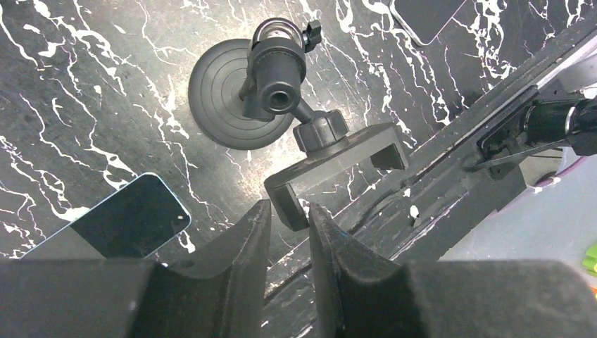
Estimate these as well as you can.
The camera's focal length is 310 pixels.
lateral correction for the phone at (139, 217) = Left
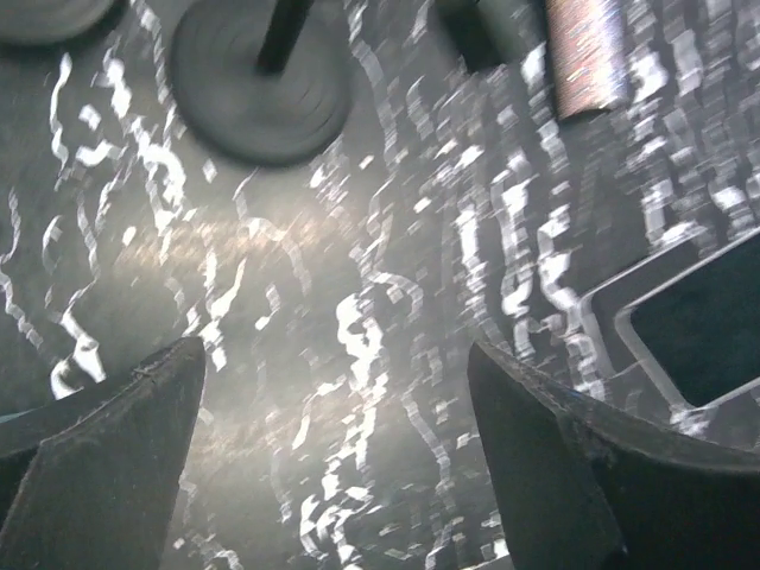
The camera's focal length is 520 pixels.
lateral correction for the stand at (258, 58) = Left
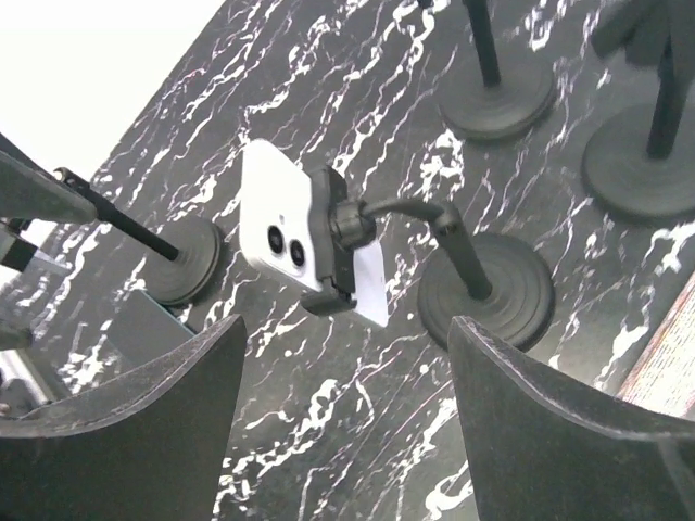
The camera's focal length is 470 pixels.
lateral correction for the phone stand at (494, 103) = Right
